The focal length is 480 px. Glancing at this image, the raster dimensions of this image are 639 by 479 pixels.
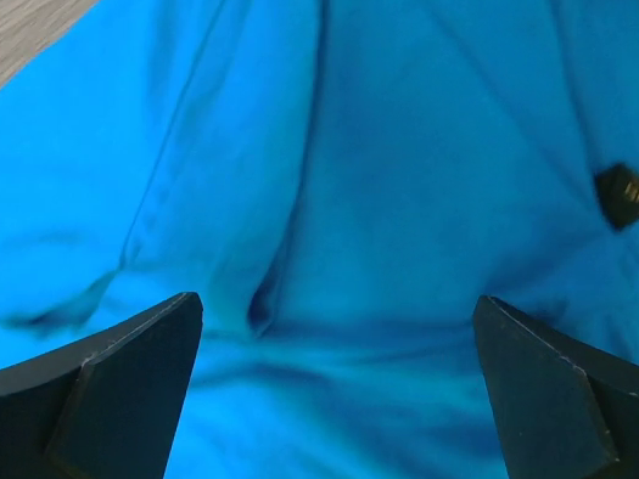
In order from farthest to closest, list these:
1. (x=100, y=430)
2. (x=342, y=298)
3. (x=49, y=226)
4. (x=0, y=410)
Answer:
(x=49, y=226)
(x=342, y=298)
(x=100, y=430)
(x=0, y=410)

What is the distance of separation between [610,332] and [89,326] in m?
0.20

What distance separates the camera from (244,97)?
0.569ft

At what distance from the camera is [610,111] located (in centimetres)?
12.6

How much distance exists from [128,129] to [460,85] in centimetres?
13.3

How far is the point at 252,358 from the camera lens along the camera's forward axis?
0.18m

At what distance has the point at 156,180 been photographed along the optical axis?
0.20 metres

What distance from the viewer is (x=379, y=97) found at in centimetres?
15.1

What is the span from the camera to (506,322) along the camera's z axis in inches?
4.72

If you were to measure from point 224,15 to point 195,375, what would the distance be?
0.451 feet

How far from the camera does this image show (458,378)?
155 mm

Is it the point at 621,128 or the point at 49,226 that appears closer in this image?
the point at 621,128

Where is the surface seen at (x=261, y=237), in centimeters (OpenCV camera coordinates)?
(-2.1, -0.1, 17.5)

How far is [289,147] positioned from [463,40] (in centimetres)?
6.6

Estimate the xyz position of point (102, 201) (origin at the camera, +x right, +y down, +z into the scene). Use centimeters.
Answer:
(-9.4, -1.7, 21.1)

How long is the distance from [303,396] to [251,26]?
0.14m

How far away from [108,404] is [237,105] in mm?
115

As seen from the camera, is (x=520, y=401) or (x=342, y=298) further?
(x=342, y=298)

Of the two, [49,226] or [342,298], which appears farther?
[49,226]

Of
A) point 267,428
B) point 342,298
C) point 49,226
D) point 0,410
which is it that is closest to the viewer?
point 0,410

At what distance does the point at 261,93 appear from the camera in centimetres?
17.0

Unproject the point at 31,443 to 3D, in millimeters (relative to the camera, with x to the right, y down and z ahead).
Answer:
(-43, 30, 72)

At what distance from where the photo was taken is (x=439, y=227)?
0.15m
